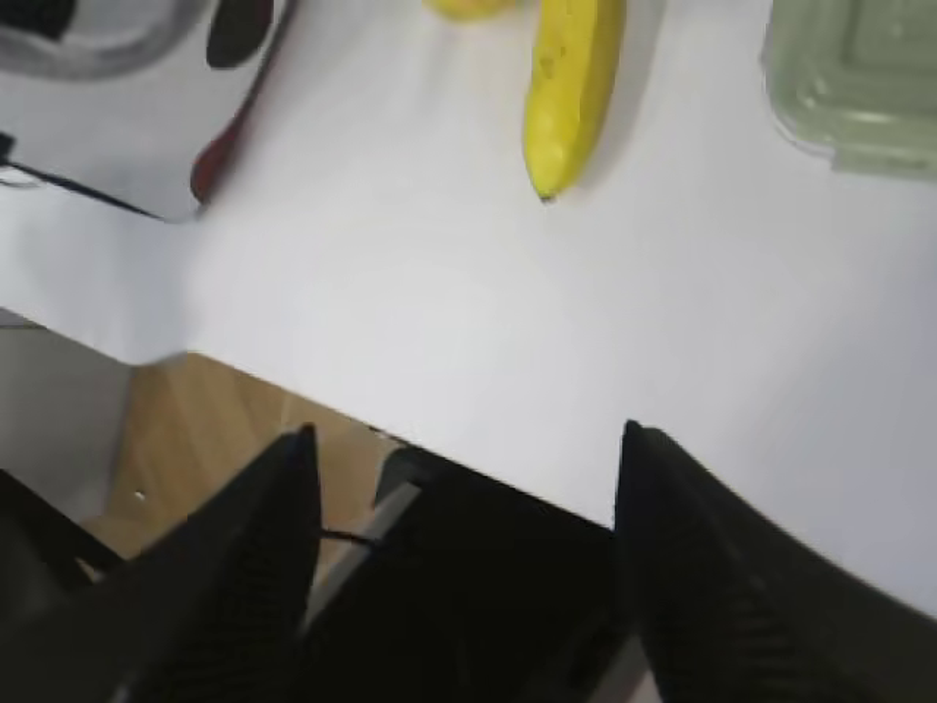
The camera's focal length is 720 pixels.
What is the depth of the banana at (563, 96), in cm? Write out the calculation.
Real size ≈ 3.4 cm
Edge pixels: (529, 91), (607, 103)
Apparent size = √((607 − 529)² + (103 − 91)²) = 79 px
Depth = focal length × real size ÷ apparent size = 720 × 3.4 ÷ 79 = 31.0 cm
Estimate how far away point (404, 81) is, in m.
0.376
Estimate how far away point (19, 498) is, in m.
0.519
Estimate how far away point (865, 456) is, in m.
0.292
